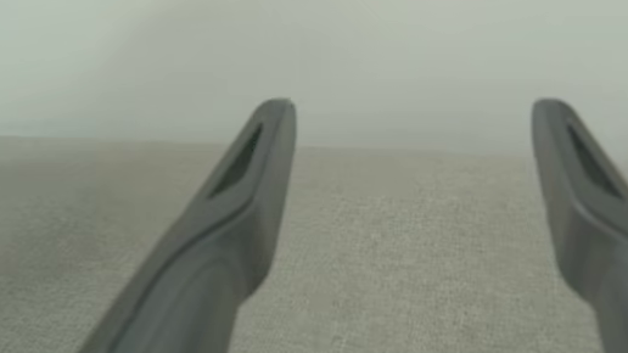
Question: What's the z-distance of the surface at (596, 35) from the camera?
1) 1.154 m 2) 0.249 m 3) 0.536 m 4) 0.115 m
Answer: 3)

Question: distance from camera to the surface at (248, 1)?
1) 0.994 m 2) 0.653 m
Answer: 2)

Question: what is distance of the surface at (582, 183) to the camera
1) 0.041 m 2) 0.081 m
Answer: 2)

